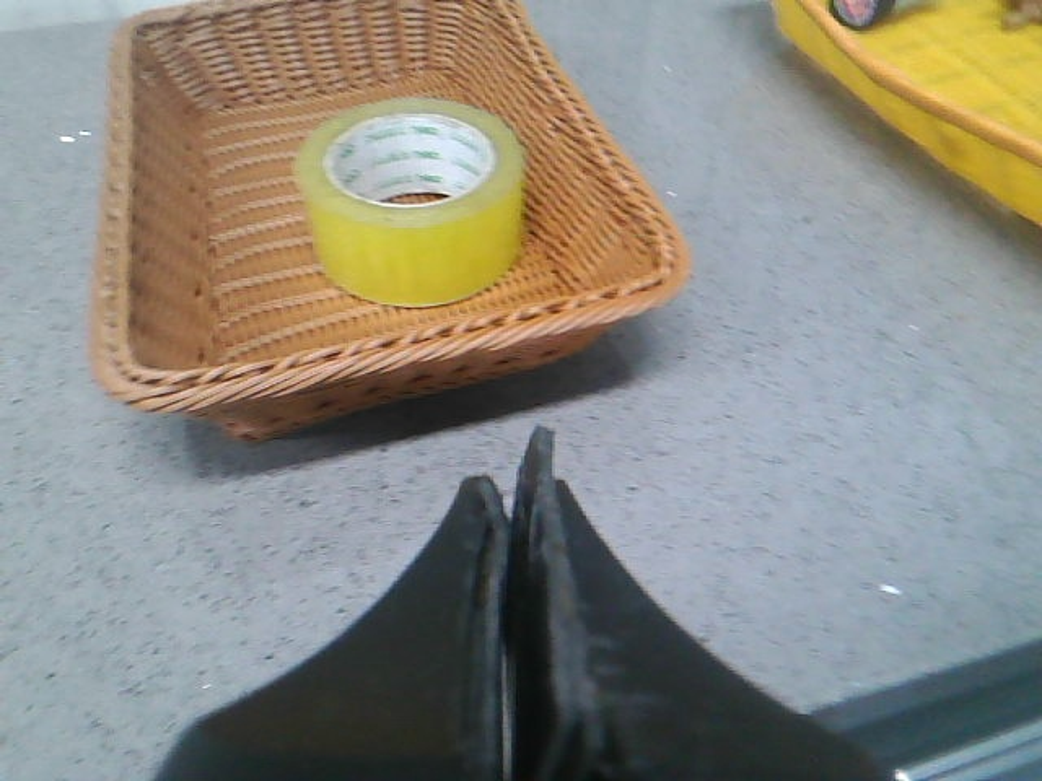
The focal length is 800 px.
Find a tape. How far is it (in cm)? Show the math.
Location: (399, 253)
Endpoints: (305, 202), (523, 202)
Size in the image = 523 − 305 = 218 px
Physical size ≈ 10.2 cm
Depth = focal length × physical size ÷ size in the image = 800 × 10.2 ÷ 218 = 37.4 cm
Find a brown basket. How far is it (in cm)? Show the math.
Location: (222, 324)
Endpoints: (101, 218), (668, 218)
Size in the image = 668 − 101 = 567 px
Physical size ≈ 25.2 cm
Depth = focal length × physical size ÷ size in the image = 800 × 25.2 ÷ 567 = 35.6 cm
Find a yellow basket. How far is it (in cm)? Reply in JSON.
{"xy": [950, 77], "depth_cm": 54.8}
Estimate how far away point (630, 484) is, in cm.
33.8
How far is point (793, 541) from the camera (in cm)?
31.9
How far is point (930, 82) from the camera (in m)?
0.546
